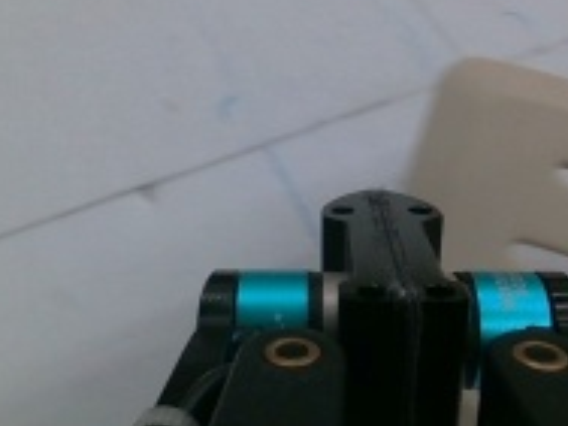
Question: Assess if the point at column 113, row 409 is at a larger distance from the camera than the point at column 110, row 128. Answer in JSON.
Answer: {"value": false}

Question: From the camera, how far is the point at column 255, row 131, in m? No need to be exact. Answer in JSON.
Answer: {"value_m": 0.17}

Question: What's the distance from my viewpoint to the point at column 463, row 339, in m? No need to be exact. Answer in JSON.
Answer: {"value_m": 0.08}

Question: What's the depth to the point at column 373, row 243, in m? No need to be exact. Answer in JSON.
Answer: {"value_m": 0.09}

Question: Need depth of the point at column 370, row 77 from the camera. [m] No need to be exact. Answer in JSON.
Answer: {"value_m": 0.18}

